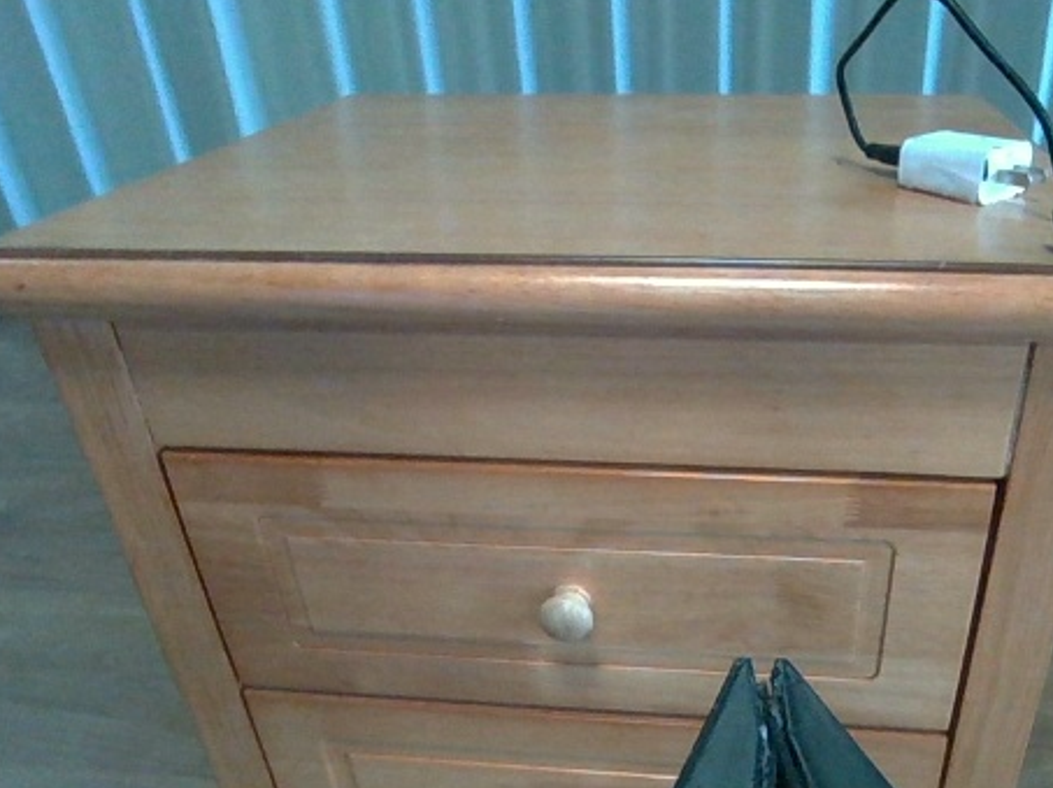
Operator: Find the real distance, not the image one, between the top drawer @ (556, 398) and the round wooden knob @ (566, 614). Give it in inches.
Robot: about 4.0 in
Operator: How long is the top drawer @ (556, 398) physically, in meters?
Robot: about 0.365 m
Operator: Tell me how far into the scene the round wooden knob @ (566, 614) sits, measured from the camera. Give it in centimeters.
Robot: about 41.7 cm
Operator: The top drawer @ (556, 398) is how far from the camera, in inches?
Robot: about 14.8 in
